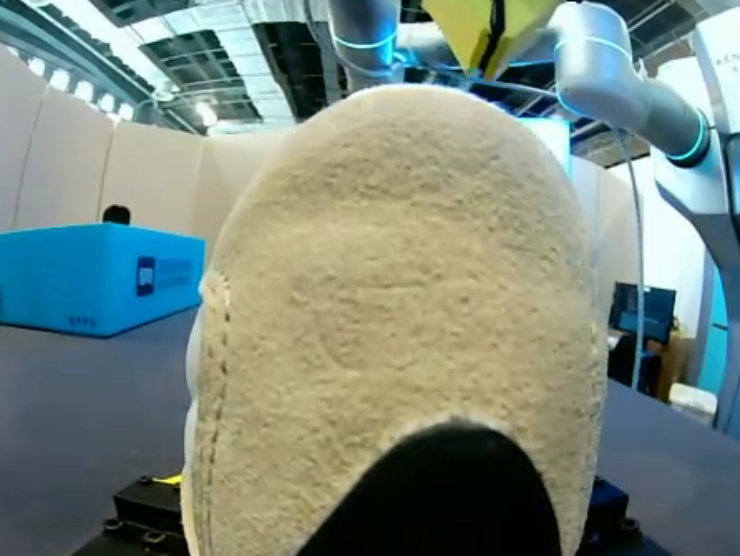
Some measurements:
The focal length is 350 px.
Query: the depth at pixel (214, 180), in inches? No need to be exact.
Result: 97 in
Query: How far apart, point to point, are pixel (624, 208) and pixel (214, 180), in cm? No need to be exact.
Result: 327 cm
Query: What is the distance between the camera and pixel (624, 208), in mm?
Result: 2301 mm
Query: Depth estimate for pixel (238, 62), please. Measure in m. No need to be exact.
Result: 3.82 m
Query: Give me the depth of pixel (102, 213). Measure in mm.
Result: 1895 mm
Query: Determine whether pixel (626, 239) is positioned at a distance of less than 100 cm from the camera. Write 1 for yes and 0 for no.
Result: 0
